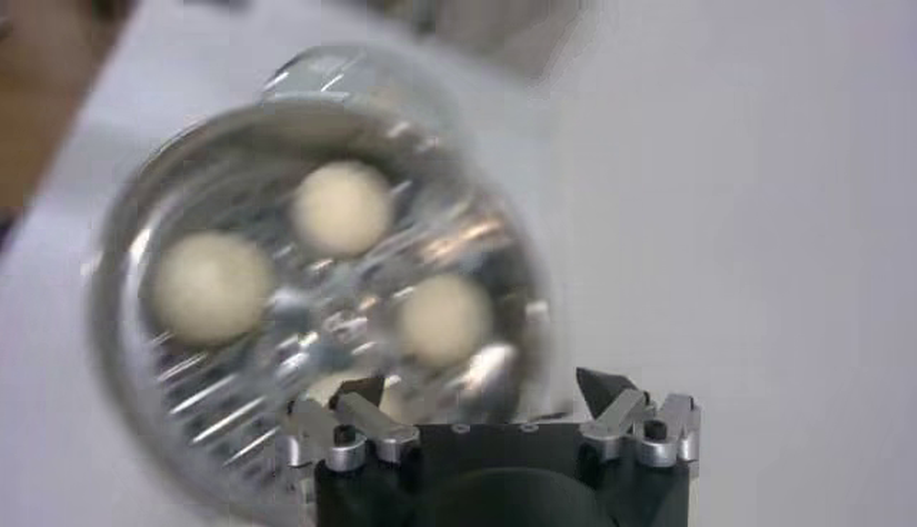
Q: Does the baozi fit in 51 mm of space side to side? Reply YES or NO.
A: NO
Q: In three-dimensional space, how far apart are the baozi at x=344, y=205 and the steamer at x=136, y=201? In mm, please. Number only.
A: 134
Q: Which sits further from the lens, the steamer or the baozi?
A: baozi
